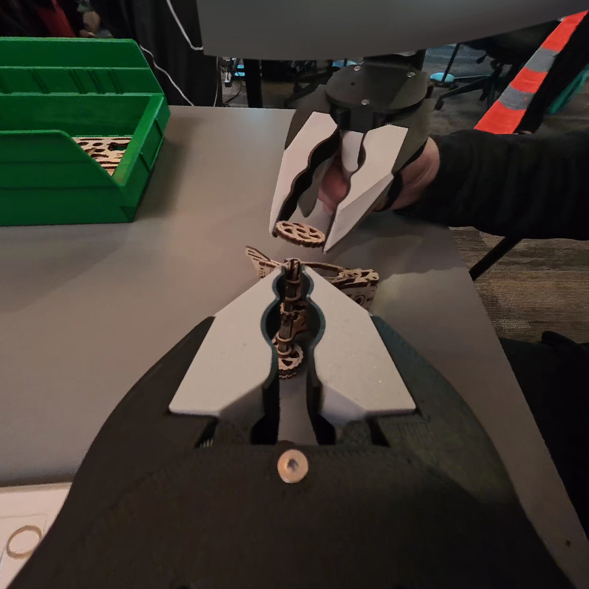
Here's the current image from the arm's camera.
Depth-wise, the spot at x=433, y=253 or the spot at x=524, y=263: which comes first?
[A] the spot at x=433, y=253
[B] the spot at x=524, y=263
[A] the spot at x=433, y=253
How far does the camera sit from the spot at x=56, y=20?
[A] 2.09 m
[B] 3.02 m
[A] 2.09 m
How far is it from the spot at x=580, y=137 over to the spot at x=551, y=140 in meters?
0.03 m
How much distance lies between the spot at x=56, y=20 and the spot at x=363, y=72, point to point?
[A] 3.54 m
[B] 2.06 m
[A] 3.54 m
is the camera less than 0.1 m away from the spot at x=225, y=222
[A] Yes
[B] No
[B] No
